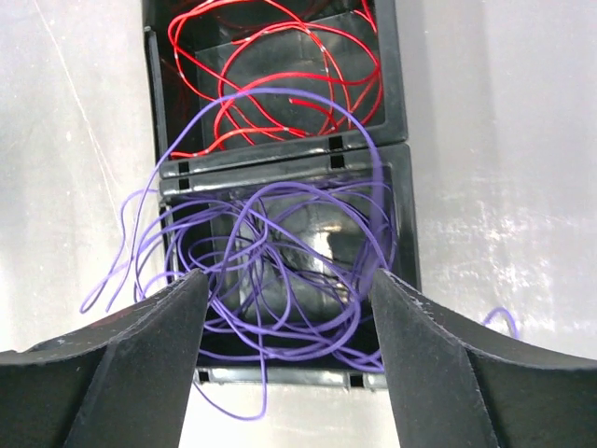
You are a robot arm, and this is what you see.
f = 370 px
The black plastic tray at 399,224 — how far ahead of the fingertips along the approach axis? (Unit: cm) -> 3.3
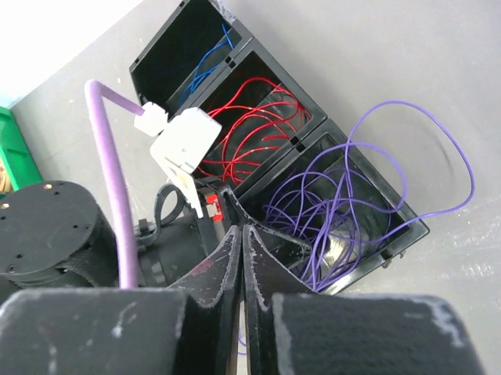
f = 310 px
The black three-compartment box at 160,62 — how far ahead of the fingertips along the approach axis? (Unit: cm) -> 29.9
